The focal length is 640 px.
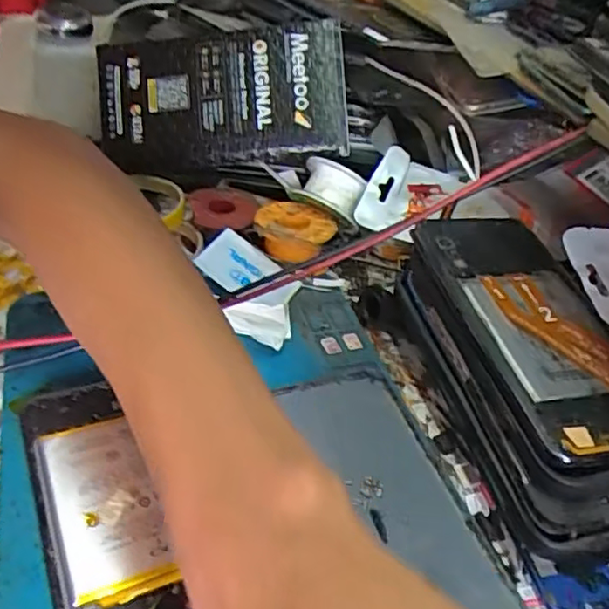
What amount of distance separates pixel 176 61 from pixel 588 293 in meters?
0.322

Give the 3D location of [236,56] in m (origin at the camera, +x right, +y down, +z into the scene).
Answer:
(-0.048, -0.175, 0.450)

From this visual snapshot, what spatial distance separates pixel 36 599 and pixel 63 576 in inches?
0.47

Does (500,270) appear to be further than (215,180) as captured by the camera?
No

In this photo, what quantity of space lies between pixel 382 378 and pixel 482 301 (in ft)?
0.237

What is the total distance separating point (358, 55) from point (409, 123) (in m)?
0.076

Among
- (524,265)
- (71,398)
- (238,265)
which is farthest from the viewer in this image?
(238,265)

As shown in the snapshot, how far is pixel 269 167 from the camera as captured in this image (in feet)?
1.532

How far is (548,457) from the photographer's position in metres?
0.253

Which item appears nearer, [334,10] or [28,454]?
[28,454]

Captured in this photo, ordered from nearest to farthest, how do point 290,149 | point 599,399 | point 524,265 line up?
point 599,399
point 524,265
point 290,149

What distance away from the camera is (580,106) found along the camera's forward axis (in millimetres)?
309

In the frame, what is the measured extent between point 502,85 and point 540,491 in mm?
302

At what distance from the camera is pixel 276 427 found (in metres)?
0.204

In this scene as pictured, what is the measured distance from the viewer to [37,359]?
330 mm

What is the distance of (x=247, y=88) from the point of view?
1.463 ft

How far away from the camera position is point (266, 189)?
18.91 inches

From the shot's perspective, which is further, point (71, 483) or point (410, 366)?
point (410, 366)

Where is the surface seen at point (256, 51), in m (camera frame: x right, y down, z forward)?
(-0.034, -0.178, 0.447)

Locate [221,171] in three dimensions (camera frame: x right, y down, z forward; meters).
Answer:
(-0.060, -0.096, 0.463)

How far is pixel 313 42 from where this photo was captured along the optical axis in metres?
0.453

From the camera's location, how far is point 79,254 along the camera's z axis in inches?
10.30

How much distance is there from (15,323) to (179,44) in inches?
9.36
